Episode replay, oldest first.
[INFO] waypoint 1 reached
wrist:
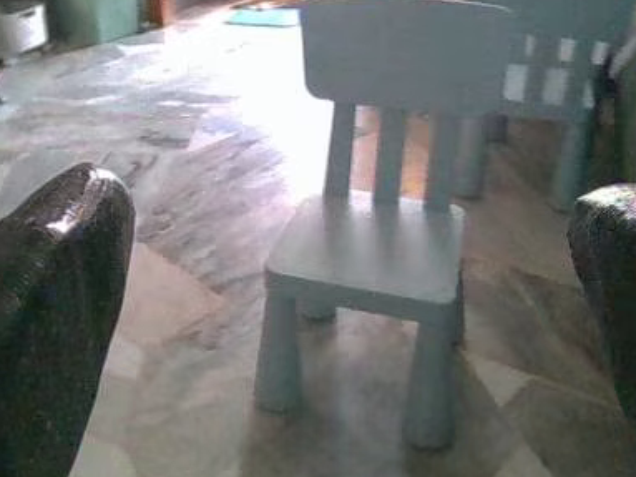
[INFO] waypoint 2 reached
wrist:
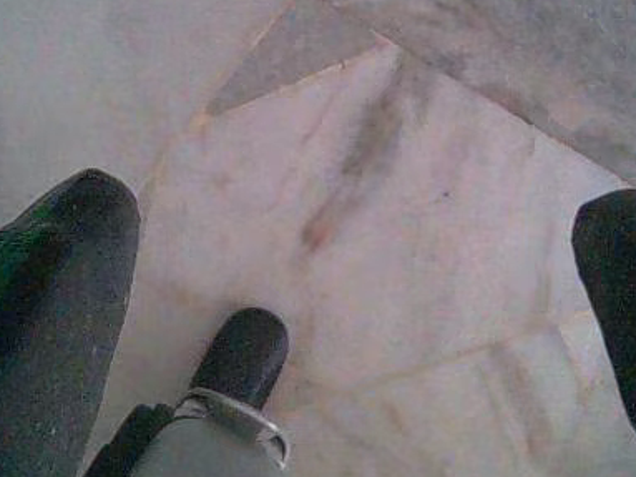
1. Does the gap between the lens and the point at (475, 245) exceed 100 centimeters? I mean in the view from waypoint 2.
No
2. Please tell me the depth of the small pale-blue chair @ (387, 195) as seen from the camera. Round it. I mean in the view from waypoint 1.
113 centimeters
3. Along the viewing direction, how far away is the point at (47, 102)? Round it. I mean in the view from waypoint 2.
62 centimeters
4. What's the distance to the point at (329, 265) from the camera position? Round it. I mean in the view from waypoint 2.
65 centimeters
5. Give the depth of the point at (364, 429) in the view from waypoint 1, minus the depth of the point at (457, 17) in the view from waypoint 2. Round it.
47 centimeters
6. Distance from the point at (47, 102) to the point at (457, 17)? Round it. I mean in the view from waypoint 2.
40 centimeters
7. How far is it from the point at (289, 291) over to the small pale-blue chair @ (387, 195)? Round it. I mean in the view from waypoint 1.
26 centimeters
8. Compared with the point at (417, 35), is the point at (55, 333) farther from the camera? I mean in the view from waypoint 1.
No
